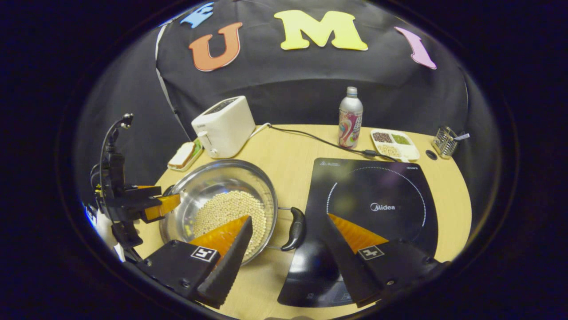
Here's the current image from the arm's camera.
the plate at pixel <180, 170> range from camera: 426 millimetres
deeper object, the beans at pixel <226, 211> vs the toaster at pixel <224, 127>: The toaster
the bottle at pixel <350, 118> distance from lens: 338 millimetres
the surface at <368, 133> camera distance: 448 millimetres
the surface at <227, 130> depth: 397 millimetres
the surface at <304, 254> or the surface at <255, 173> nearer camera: The surface at <304, 254>
